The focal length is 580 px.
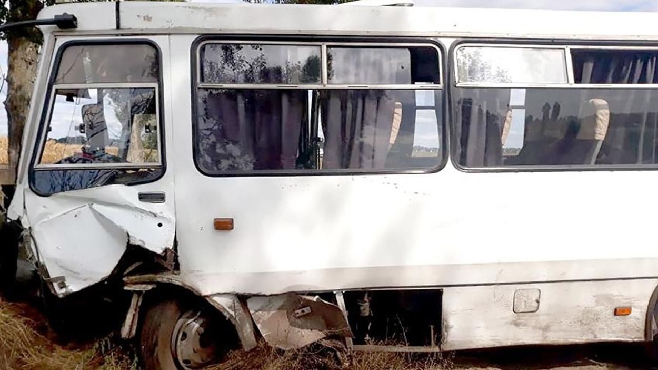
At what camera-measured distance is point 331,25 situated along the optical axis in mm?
4117

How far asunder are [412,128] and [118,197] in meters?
2.14

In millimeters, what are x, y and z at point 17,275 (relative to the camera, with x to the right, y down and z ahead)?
(-2617, 757, 4887)

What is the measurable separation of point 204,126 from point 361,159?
45.2 inches

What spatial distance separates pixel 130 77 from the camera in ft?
13.1

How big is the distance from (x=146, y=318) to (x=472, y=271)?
7.84ft

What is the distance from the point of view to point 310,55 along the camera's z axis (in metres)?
4.14

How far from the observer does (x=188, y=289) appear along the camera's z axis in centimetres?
401

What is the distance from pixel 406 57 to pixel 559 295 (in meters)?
2.13

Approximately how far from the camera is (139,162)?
13.2 ft

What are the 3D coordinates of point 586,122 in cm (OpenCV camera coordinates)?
(199, -49, 449)

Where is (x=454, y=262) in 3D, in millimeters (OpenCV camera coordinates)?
(912, 566, 4250)

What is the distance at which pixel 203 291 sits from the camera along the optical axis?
13.3 ft

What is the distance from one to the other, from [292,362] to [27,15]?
691 cm

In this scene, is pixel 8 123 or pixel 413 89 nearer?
pixel 413 89

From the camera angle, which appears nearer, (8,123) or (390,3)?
(390,3)

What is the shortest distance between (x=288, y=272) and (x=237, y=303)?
419mm

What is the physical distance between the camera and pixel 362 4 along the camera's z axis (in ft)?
14.1

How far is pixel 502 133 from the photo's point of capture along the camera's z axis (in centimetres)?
442

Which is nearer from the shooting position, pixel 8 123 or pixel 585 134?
pixel 585 134

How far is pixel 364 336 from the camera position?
4.66m
